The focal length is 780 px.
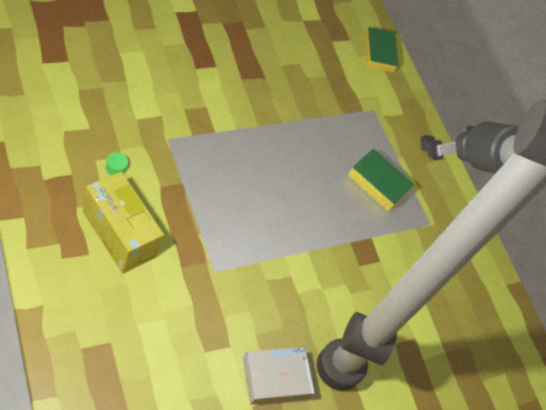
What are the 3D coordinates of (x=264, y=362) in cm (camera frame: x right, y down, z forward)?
(-1.3, 23.4, 116.3)

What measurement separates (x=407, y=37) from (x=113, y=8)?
1350 mm

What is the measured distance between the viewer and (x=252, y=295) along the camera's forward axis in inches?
49.12

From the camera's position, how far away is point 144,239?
3.800 ft

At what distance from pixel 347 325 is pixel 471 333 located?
298 mm

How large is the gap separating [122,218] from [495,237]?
0.696m

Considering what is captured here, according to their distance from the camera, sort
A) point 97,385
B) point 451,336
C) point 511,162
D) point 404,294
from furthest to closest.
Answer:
point 451,336 → point 97,385 → point 404,294 → point 511,162

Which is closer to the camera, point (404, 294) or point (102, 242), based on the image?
point (404, 294)

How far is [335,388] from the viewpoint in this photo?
1194mm

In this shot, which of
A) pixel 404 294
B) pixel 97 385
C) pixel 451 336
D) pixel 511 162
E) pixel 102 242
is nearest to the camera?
pixel 511 162

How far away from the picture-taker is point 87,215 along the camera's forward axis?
4.024 ft

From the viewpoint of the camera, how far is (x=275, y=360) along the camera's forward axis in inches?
46.06

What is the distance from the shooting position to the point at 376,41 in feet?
5.230

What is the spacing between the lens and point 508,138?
3.287 ft

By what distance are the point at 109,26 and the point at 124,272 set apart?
1.656 ft

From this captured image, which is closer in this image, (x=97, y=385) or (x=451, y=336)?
(x=97, y=385)

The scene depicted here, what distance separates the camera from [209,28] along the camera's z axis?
1518 millimetres

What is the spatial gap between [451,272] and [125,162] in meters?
0.598

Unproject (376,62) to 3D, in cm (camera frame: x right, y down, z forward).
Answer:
(20.8, -28.5, 157.2)

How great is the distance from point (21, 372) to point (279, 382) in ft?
2.541

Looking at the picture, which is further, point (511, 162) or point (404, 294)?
point (404, 294)

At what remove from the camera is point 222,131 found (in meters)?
1.397

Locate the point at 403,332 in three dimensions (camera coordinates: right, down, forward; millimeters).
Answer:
(216, 210, 1290)
